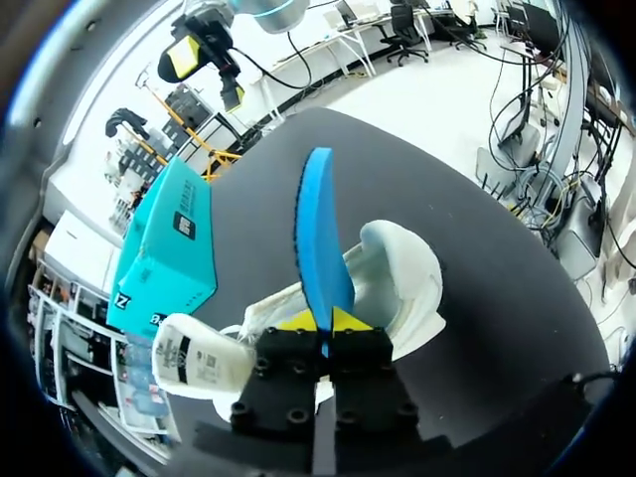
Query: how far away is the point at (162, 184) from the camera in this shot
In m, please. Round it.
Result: 0.35m
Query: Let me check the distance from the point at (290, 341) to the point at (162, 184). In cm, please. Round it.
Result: 45cm
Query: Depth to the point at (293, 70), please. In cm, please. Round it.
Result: 226cm
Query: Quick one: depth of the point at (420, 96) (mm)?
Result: 1534mm
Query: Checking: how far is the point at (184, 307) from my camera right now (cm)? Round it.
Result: 32cm
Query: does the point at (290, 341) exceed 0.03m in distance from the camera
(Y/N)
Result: Y
